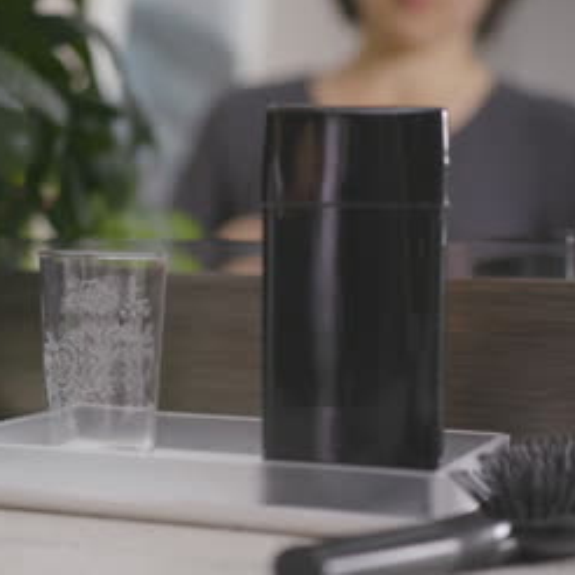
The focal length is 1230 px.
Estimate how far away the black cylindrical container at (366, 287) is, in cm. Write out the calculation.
Edge pixels: (357, 107), (348, 464)
True size ~ 14.7 cm
Size in the image = sqrt((357 - 348)**2 + (464 - 107)**2) = 357 px
Distance from the camera = focal length * true size / size in the image = 1230 * 14.7 / 357 = 50.6 cm
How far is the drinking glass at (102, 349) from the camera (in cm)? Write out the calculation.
Edge pixels: (104, 251), (96, 444)
True size ~ 9.3 cm
Size in the image = sqrt((104 - 96)**2 + (444 - 251)**2) = 193 px
Distance from the camera = focal length * true size / size in the image = 1230 * 9.3 / 193 = 59.3 cm
